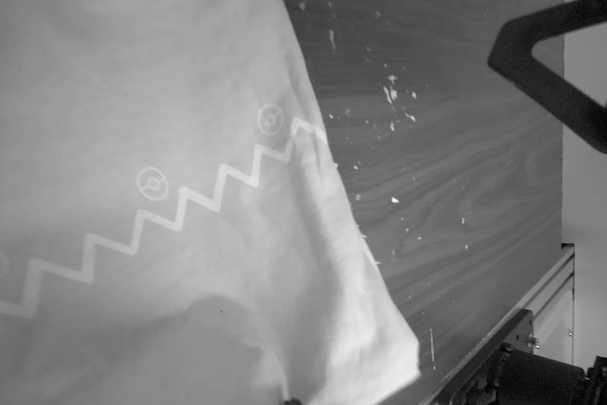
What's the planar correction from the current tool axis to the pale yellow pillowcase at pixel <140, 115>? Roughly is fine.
Roughly 5 cm left and 8 cm up.
